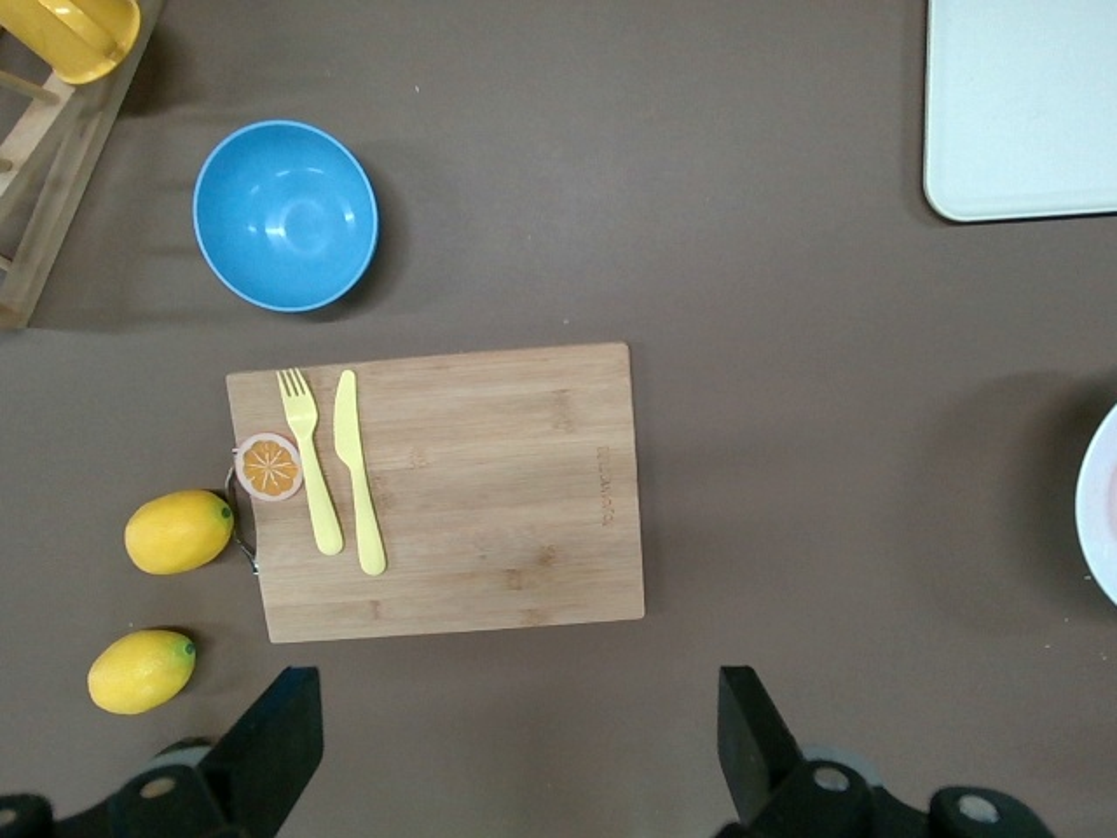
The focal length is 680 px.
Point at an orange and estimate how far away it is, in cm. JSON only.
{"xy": [269, 467], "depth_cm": 55.7}
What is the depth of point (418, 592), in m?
0.578
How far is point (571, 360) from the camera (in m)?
0.543
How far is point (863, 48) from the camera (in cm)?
51.8
